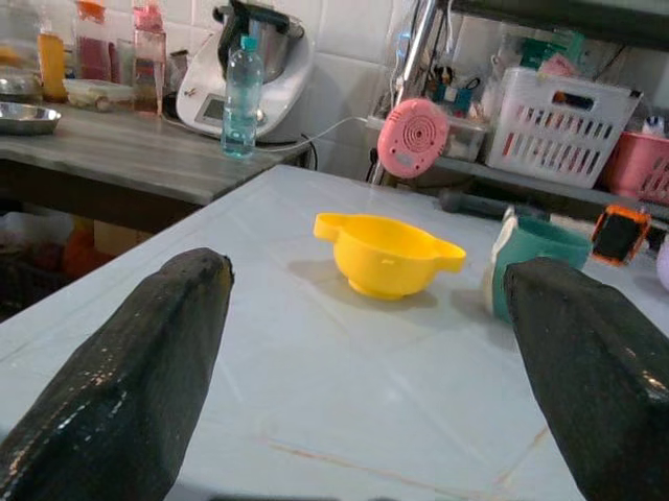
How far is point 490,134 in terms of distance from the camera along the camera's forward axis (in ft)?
2.802

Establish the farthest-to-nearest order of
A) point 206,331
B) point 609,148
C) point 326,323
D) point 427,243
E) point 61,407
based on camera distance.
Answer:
point 609,148, point 427,243, point 326,323, point 206,331, point 61,407

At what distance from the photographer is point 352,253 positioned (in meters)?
0.371

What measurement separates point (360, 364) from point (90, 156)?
0.598 meters

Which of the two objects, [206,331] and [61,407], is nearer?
[61,407]

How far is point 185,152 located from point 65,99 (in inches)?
18.96

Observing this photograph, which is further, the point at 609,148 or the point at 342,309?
the point at 609,148

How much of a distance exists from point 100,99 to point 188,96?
218mm

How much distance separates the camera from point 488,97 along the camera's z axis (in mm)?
916

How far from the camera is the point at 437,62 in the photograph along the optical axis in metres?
1.055

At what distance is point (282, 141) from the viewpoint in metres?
1.069

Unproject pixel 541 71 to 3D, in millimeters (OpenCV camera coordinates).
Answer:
(407, -335, 821)

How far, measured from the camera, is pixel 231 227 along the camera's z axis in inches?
19.77

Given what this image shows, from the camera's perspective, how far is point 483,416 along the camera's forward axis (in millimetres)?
268

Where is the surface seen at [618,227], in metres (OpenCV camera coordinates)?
(0.459, -0.026, 0.676)

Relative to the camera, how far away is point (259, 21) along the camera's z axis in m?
0.936

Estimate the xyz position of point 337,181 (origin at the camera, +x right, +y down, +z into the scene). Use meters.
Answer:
(0.008, -0.127, 0.858)

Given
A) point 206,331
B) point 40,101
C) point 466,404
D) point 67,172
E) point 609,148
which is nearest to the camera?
point 206,331

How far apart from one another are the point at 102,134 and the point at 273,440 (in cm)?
80.4

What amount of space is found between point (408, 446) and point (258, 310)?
15.6 cm

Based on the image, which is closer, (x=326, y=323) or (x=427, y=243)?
(x=326, y=323)

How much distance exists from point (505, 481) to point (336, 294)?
8.07 inches

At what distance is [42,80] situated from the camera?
1.007 m
